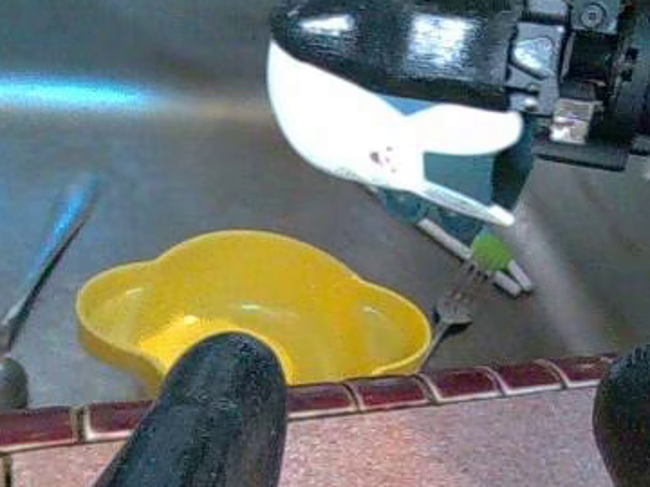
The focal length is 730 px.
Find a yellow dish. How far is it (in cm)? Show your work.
Position in the image: (251, 302)
Endpoints: (79, 318), (409, 298)
Apparent size = sqrt((409 - 79)^2 + (318 - 298)^2) = 331 px
True size: about 14.1 cm
Distance = focal length * true size / apparent size = 730 * 14.1 / 331 = 31.1 cm
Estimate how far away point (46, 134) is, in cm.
39.9
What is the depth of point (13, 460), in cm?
13.6
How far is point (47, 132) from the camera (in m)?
0.40
